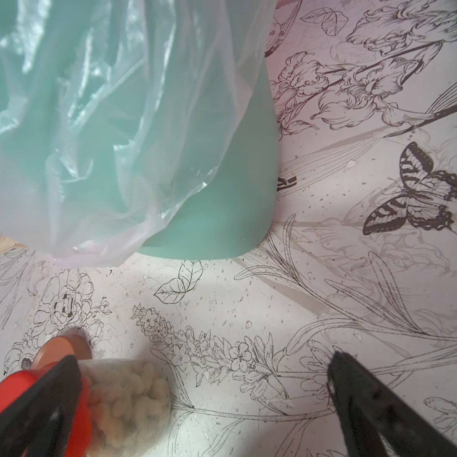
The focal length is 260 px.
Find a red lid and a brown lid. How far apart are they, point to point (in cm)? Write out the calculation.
Red lid: at (21, 379), depth ≈ 15.5 cm
Brown lid: at (69, 345), depth ≈ 29.5 cm
Difference in the image plane ≈ 6.0 cm
Depth difference = 29.5 − 15.5 = 14.0 cm
Distance = √(difference in the image plane² + depth difference²) = √(6.0² + 14.0²) = 15.2 cm
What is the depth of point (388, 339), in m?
0.19
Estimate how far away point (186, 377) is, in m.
0.24
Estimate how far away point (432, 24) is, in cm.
26.4
